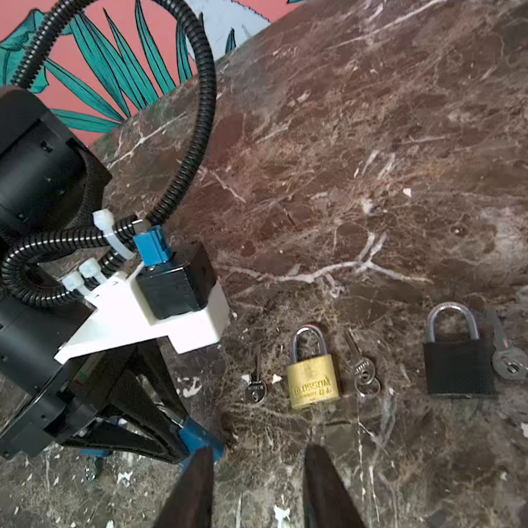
### How far is the brass padlock at (311, 377) from my fingertips? No need to be exact.
Distance is 0.15 metres.

### How far forward, along the gripper's axis, is the key at (511, 360) from the tips of the jaws? No need to be exact.
Estimated 0.08 metres.

### how far forward along the gripper's pointing direction is the black lock at (459, 366) relative to the finger tips
No need to be exact.
The black lock at (459, 366) is 0.08 metres ahead.

